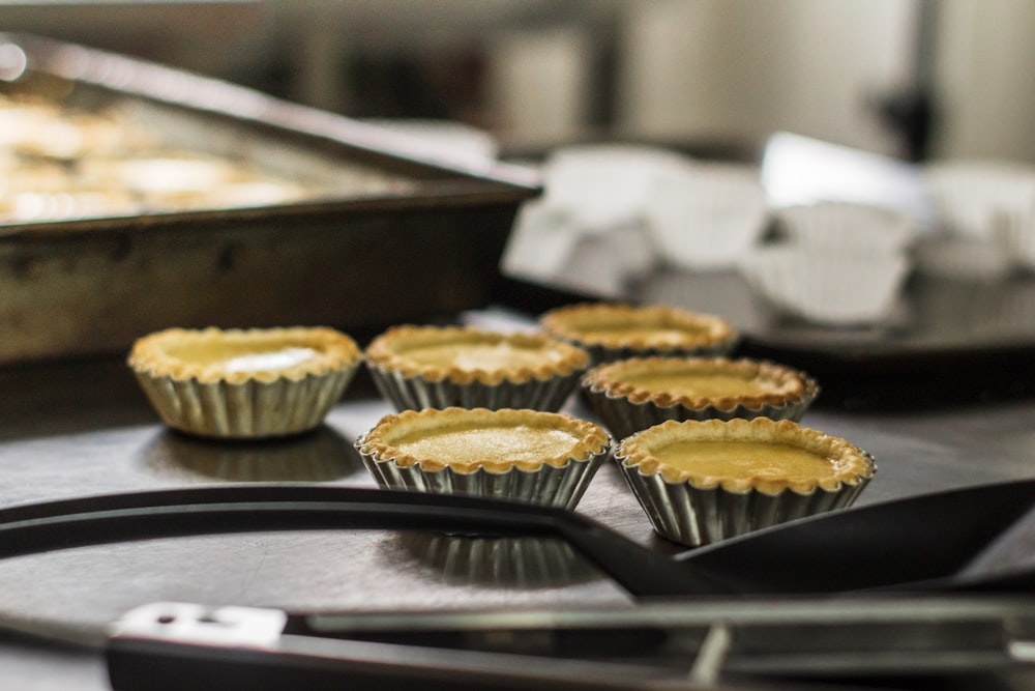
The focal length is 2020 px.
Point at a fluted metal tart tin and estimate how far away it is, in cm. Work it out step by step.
Position in the image: (729, 506)
Edge pixels: (640, 504), (855, 499)
Apparent size = √((855 − 640)² + (504 − 499)²) = 215 px
Physical size ≈ 6.2 cm
Depth = focal length × physical size ÷ apparent size = 2020 × 6.2 ÷ 215 = 58.3 cm
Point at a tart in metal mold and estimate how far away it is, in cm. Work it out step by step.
Position in the image: (735, 492)
Edge pixels: (629, 484), (876, 469)
Apparent size = √((876 − 629)² + (484 − 469)²) = 247 px
Physical size ≈ 7.1 cm
Depth = focal length × physical size ÷ apparent size = 2020 × 7.1 ÷ 247 = 58.1 cm
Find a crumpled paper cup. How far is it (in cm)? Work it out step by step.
Position in the image: (827, 284)
Edge pixels: (740, 271), (899, 292)
Apparent size = √((899 − 740)² + (292 − 271)²) = 160 px
Physical size ≈ 6.9 cm
Depth = focal length × physical size ÷ apparent size = 2020 × 6.9 ÷ 160 = 87.1 cm
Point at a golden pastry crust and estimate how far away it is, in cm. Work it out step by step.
Position in the image: (746, 455)
Edge pixels: (618, 449), (873, 463)
Apparent size = √((873 − 618)² + (463 − 449)²) = 255 px
Physical size ≈ 7.7 cm
Depth = focal length × physical size ÷ apparent size = 2020 × 7.7 ÷ 255 = 61.0 cm
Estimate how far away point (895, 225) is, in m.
0.95
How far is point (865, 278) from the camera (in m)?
0.87
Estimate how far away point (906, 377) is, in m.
0.74
